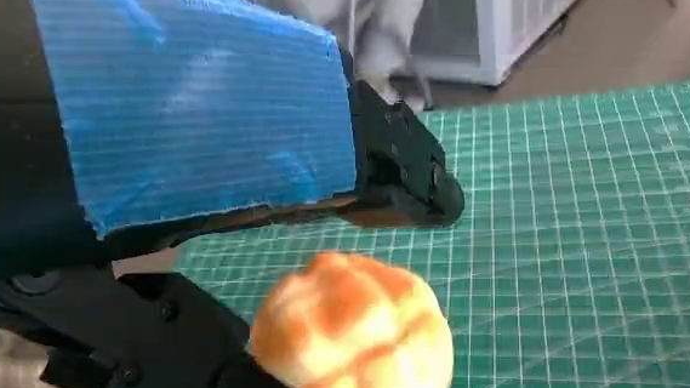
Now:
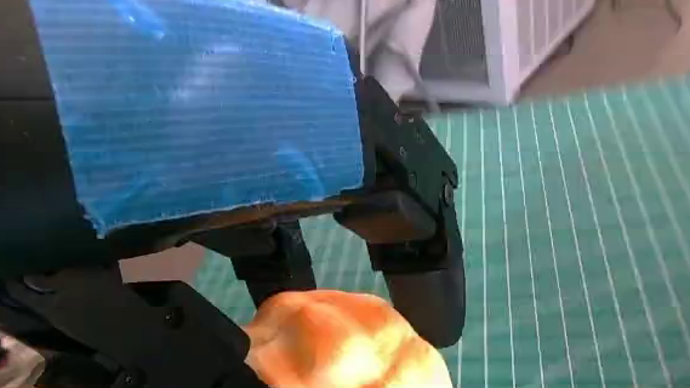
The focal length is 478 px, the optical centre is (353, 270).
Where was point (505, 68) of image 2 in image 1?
[496, 46]
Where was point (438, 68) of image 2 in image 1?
[429, 43]
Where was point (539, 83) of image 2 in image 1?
[529, 63]
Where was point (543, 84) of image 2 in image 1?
[535, 64]
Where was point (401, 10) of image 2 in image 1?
out of view
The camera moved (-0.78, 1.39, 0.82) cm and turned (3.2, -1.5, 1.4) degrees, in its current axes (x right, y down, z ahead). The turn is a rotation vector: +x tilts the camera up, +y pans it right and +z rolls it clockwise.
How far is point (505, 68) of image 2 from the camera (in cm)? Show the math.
In image 1: (496, 46)
Lens distortion: small
With the camera's turn undone = (496, 46) rotated by (-3.2, 1.5, -1.4) degrees = (501, 73)
Disparity in y = 73 - 68 = 5 px, too small to triangulate
Depth by eye ≈ 144.7 cm
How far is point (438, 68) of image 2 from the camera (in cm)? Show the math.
In image 1: (429, 43)
Lens distortion: small
With the camera's turn undone = (429, 43) rotated by (-3.2, 1.5, -1.4) degrees = (435, 72)
Disparity in y = 72 - 68 = 4 px, too small to triangulate
Depth by eye ≈ 157.3 cm
